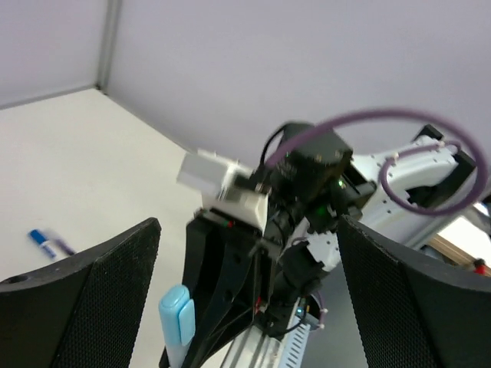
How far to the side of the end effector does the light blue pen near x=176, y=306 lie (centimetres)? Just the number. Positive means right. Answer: -4.5
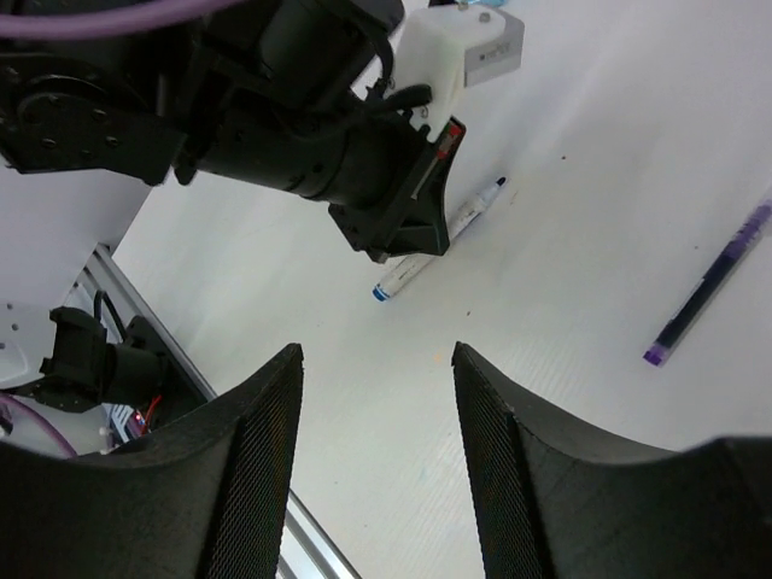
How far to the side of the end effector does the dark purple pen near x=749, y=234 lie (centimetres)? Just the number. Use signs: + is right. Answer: 21.6
